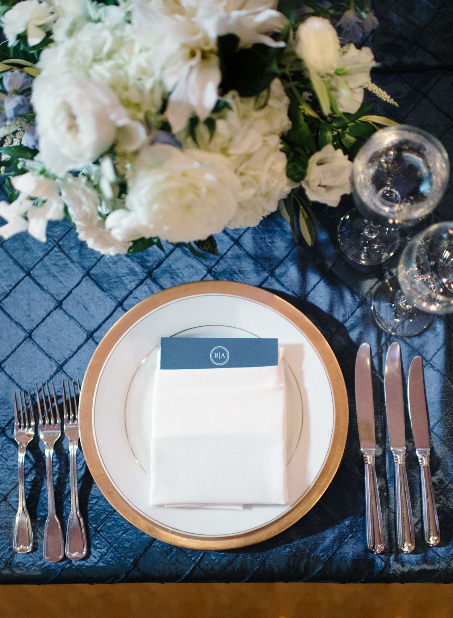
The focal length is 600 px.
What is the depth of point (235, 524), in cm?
66.2
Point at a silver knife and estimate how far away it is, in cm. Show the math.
Position in the image: (368, 447)
Opposite edges: (361, 345), (376, 553)
Size in pixels = √((376 − 361)² + (553 − 345)²) = 209 px
Physical size ≈ 23.6 cm
Depth = focal length × physical size ÷ size in pixels = 600 × 23.6 ÷ 209 = 67.8 cm
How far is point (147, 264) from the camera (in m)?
0.731
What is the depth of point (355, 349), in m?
0.716
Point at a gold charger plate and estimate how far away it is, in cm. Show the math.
Position in the image: (307, 496)
Opposite edges: (82, 448), (344, 383)
Size in pixels = √((344 − 82)² + (448 − 383)²) = 270 px
Physical size ≈ 30.0 cm
Depth = focal length × physical size ÷ size in pixels = 600 × 30.0 ÷ 270 = 66.7 cm
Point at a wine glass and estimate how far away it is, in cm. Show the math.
Position in the image: (391, 190)
Opposite edges: (354, 260), (423, 131)
Size in pixels = √((423 − 354)² + (260 − 131)²) = 146 px
Physical size ≈ 15.8 cm
Depth = focal length × physical size ÷ size in pixels = 600 × 15.8 ÷ 146 = 64.9 cm
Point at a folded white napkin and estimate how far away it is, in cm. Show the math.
Position in the image: (220, 437)
Opposite edges: (186, 505), (279, 348)
Size in pixels = √((279 − 186)² + (505 − 348)²) = 182 px
Physical size ≈ 20.1 cm
Depth = focal length × physical size ÷ size in pixels = 600 × 20.1 ÷ 182 = 66.3 cm
